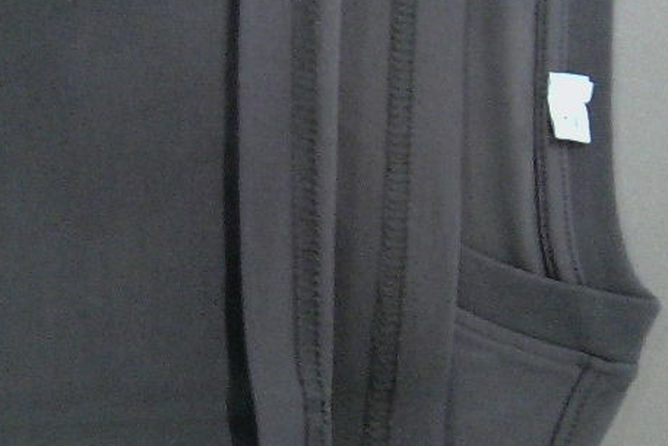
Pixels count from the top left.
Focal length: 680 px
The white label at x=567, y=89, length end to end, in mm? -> 19 mm
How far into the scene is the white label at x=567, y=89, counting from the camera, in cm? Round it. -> 19 cm
